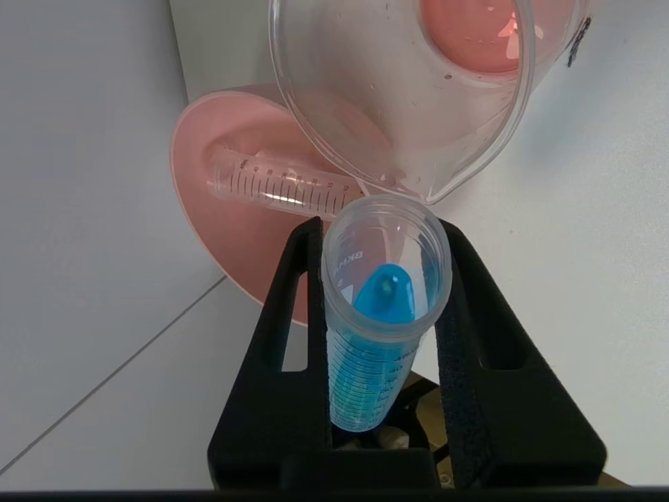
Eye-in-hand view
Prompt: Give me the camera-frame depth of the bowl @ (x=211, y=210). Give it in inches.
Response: 11.8

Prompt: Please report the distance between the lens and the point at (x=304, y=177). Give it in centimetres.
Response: 26.4

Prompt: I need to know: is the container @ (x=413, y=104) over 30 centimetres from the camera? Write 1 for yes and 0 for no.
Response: 0

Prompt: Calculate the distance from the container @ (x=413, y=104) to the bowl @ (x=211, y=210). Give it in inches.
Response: 5.8

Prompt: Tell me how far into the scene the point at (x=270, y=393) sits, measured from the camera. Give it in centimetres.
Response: 7.6

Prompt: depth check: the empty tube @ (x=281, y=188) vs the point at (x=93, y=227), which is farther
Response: point at (x=93, y=227)

